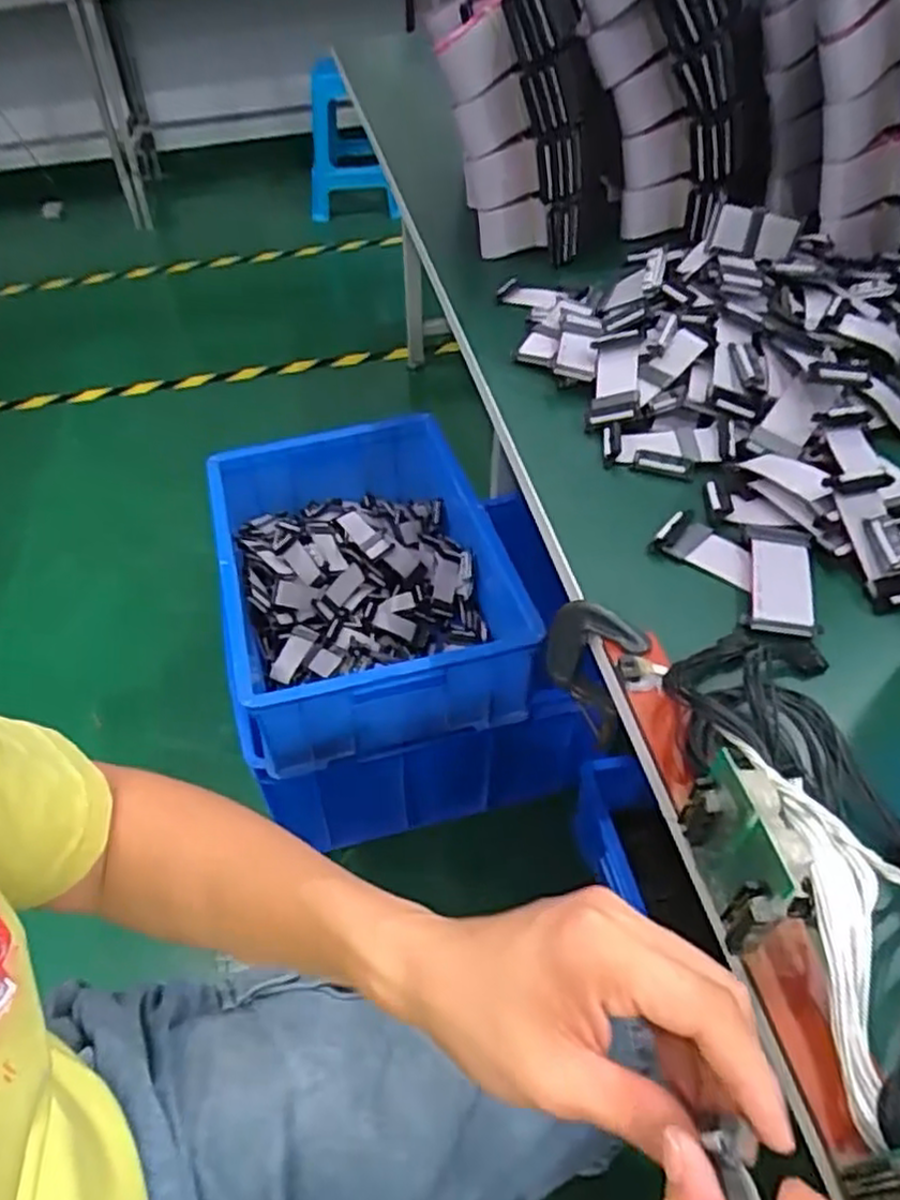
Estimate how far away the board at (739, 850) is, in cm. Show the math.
Edges: (715, 751), (781, 920)
Real span ≈ 7.9 cm
Apparent span = sqrt((781 - 715)^2 + (920 - 751)^2) = 181 px
Focal length ≈ 750 px
Distance = focal length * real span / apparent span = 750 * 7.9 / 181 = 32.7 cm
